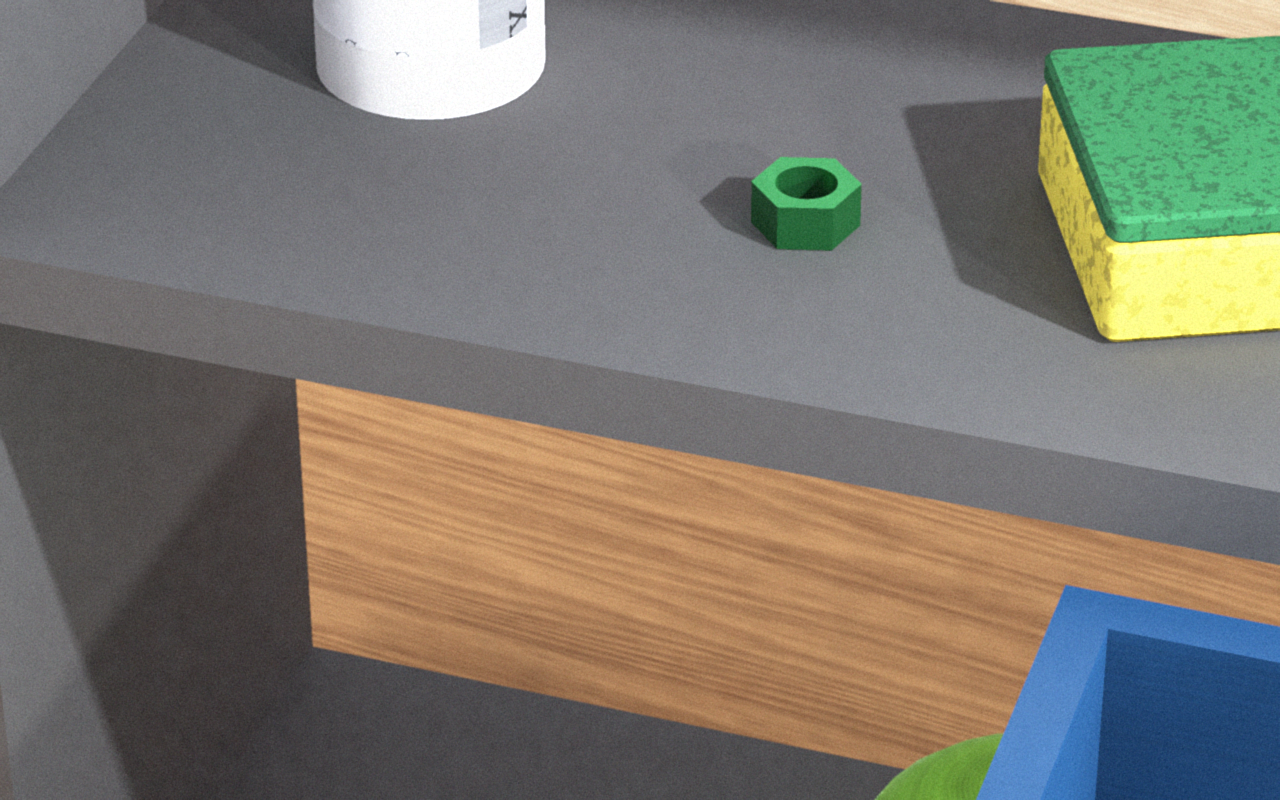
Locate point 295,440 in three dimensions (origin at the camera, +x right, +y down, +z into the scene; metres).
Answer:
(-0.087, 0.010, 1.045)

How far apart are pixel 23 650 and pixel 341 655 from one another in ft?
0.62

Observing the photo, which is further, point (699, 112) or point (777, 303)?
point (699, 112)

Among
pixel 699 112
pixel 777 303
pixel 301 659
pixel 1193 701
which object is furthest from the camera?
pixel 301 659

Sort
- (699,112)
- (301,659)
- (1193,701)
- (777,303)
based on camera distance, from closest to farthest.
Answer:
(1193,701)
(777,303)
(699,112)
(301,659)

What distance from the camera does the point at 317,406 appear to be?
1.21 meters

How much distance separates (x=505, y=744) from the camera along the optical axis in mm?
1051

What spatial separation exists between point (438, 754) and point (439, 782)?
0.036 feet

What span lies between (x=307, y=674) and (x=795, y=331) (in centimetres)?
30.8

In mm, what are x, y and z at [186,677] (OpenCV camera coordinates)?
(-110, 67, 1001)

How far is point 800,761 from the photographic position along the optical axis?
104.5 centimetres

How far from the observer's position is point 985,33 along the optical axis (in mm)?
899

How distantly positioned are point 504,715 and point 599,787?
0.124ft

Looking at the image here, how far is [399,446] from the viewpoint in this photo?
1.19m

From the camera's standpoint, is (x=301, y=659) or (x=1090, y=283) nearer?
(x=1090, y=283)

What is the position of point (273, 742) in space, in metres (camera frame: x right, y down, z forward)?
(-0.094, 0.087, 1.052)

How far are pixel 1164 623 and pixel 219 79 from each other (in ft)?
0.82

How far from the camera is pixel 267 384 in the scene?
3.341 feet

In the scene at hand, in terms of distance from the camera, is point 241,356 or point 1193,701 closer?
point 1193,701

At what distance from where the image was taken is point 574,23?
0.90 metres

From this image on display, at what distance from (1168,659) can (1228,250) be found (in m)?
0.08

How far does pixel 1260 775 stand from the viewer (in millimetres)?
766

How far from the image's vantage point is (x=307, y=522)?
115.8cm
